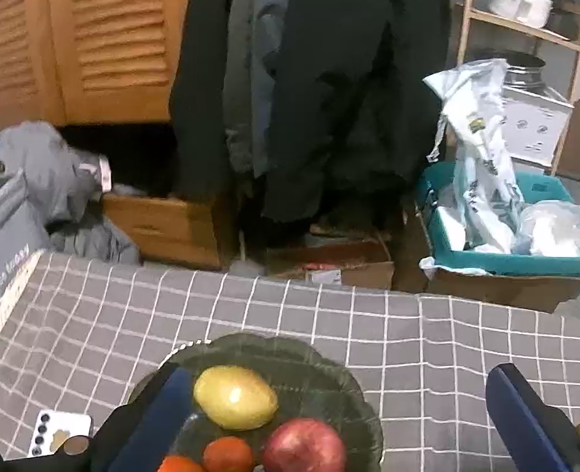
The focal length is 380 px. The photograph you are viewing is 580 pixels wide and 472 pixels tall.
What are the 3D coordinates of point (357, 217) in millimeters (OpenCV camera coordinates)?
(179, -50, 991)

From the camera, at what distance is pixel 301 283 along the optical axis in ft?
1.537

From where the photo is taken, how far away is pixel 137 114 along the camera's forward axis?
2.464 feet

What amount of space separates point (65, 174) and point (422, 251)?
2.473ft

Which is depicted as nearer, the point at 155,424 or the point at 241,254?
the point at 155,424

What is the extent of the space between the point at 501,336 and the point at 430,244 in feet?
0.811

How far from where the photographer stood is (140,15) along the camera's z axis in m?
0.609

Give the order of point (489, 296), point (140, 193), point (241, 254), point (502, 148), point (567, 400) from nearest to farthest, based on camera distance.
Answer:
point (567, 400) < point (489, 296) < point (502, 148) < point (140, 193) < point (241, 254)

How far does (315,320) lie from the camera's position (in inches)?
16.87

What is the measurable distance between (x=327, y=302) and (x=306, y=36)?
14.95 inches

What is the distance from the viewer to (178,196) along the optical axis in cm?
90.3

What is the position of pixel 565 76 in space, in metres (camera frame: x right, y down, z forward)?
(0.840, -0.524, 0.874)

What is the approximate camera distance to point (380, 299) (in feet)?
1.444

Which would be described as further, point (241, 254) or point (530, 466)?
point (241, 254)

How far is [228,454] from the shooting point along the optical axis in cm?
28.8

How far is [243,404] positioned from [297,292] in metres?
0.170

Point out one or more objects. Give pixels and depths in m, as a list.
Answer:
- red apple (304, 458): 0.260 m
- yellow fruit (235, 396): 0.320 m
- phone (60, 429): 0.319 m
- plate (340, 386): 0.335 m
- checked table (438, 336): 0.393 m

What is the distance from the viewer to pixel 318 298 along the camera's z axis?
1.473ft
